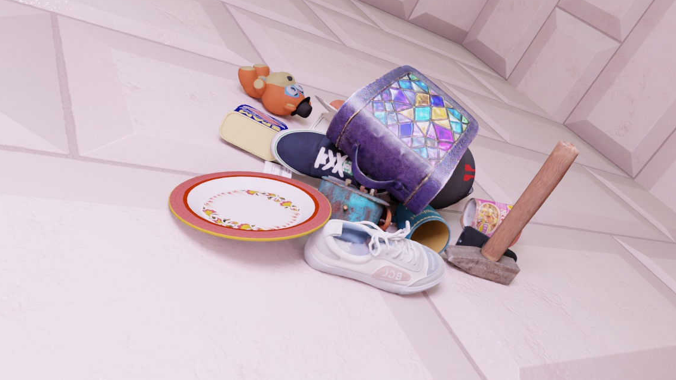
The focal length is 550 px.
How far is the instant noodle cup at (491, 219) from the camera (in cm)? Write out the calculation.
Edges: (463, 209), (521, 233)
Actual size across the view ~ 13.6 cm
Size in the image = sqrt((521 - 463)**2 + (233 - 209)**2) = 63 px
Distance from the camera = focal length * actual size / size in the image = 550 * 13.6 / 63 = 118.7 cm
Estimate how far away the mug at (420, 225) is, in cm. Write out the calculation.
Edges: (394, 211), (450, 239)
Actual size across the view ~ 11.3 cm
Size in the image = sqrt((450 - 394)**2 + (239 - 211)**2) = 63 px
Distance from the camera = focal length * actual size / size in the image = 550 * 11.3 / 63 = 98.7 cm
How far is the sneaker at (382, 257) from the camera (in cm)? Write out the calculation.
Edges: (310, 234), (443, 275)
Actual size across the view ~ 21.0 cm
Size in the image = sqrt((443 - 310)**2 + (275 - 234)**2) = 139 px
Distance from the camera = focal length * actual size / size in the image = 550 * 21.0 / 139 = 83.1 cm
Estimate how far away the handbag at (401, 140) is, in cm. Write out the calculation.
Edges: (394, 68), (470, 185)
Actual size across the view ~ 23.4 cm
Size in the image = sqrt((470 - 394)**2 + (185 - 68)**2) = 140 px
Distance from the camera = focal length * actual size / size in the image = 550 * 23.4 / 140 = 91.9 cm
